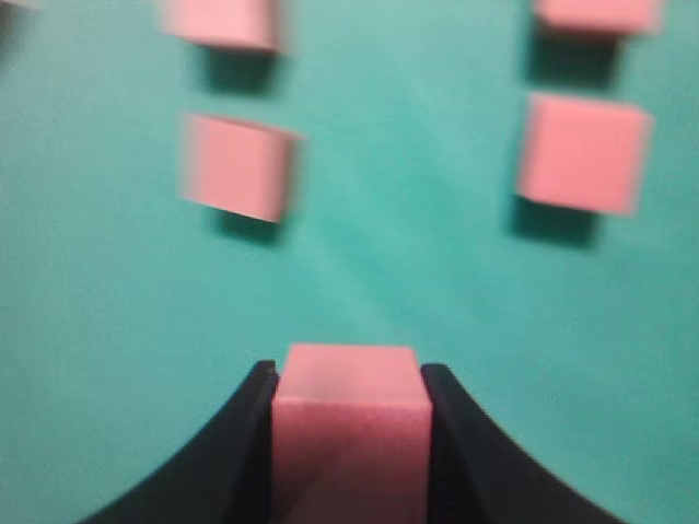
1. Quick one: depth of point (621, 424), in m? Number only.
0.208
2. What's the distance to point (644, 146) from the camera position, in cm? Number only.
18.0
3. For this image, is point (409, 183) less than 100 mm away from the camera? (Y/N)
N.
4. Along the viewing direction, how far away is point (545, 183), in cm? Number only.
16.5
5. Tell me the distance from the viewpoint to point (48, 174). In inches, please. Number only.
9.6
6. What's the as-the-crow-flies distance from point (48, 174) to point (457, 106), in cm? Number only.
18.2
